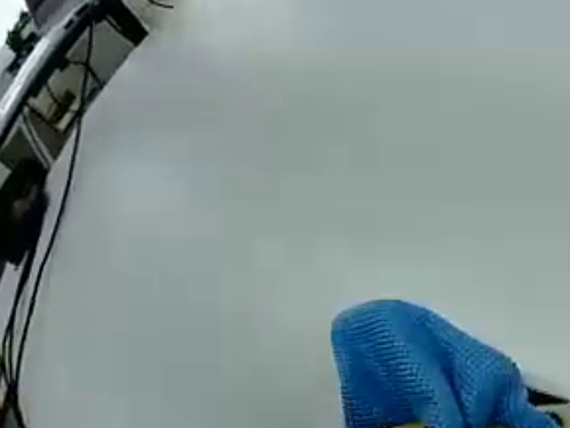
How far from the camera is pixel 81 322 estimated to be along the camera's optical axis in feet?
0.938

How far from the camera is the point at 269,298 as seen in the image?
18.8 centimetres

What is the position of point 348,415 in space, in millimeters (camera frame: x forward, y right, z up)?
(113, 16, -60)

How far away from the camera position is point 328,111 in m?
0.230

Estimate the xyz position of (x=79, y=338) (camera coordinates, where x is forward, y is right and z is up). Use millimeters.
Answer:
(279, -163, -85)

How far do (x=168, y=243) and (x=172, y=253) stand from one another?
1.0 centimetres

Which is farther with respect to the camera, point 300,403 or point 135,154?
point 135,154

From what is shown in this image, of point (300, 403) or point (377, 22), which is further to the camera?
point (377, 22)

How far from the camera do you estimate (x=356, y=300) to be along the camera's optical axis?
0.163 meters

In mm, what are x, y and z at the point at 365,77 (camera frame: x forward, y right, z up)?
(229, 43, 79)

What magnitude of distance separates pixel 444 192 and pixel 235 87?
0.194 m

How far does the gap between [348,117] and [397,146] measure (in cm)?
4.0

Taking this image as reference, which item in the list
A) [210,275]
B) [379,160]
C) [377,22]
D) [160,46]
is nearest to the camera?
[379,160]

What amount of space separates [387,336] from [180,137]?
25.2 cm

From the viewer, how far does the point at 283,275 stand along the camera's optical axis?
0.190 meters

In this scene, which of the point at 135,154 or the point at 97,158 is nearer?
the point at 135,154

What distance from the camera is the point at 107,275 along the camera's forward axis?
28.7cm

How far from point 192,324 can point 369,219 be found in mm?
107

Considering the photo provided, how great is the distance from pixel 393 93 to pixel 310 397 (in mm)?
156

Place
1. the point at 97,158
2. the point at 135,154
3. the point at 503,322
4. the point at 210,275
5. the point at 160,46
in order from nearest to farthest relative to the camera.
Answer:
the point at 503,322 < the point at 210,275 < the point at 135,154 < the point at 97,158 < the point at 160,46

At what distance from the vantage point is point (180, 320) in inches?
8.49

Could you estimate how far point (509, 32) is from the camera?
0.193 m

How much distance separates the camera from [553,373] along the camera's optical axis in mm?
107
